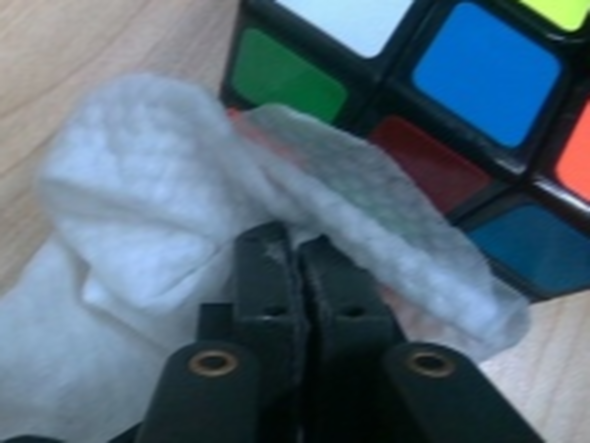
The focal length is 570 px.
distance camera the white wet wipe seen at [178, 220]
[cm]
Roughly 8.8cm from the viewpoint.

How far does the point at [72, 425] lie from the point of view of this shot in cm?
Its depth is about 8.5cm.

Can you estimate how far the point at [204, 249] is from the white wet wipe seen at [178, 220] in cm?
My estimate is 0.6cm.

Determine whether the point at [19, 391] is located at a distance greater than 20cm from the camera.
no

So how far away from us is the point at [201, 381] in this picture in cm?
Around 5.9cm.

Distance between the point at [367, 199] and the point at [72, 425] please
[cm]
5.8cm

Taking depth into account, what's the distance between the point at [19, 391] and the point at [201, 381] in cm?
approx 4.4cm

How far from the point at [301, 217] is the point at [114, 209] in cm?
Looks like 3.0cm.

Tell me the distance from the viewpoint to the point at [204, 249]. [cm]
Maybe 8.9cm.

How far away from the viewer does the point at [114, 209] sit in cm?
About 8.9cm from the camera.

